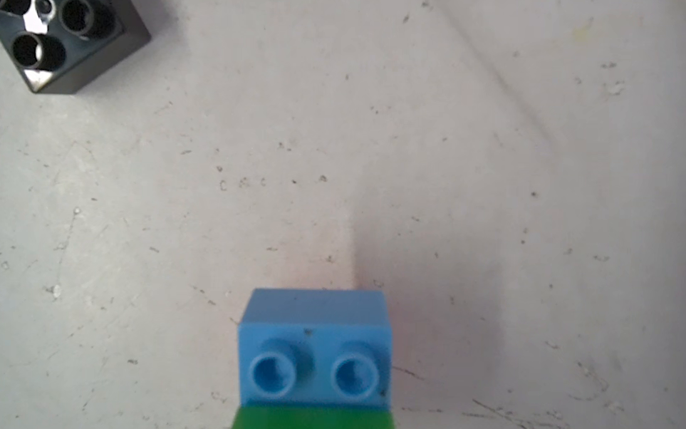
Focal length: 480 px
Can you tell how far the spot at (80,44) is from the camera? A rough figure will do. 12 centimeters
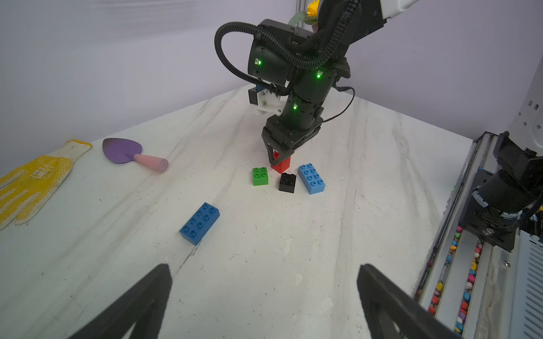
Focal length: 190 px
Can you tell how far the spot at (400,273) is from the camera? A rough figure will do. 30 centimeters
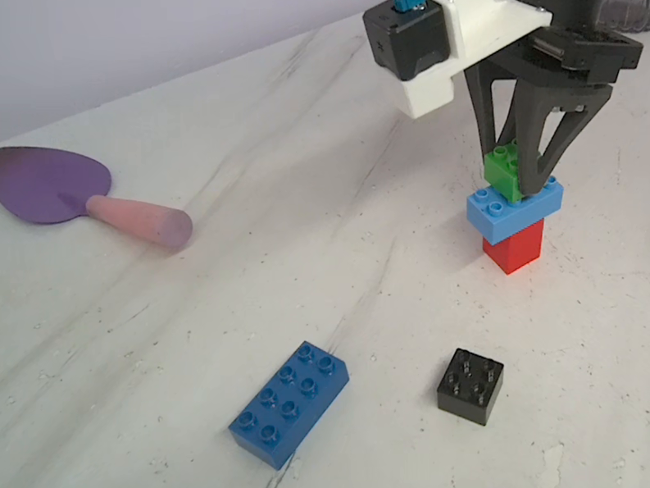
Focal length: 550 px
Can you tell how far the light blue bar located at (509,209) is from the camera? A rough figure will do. 36 centimeters
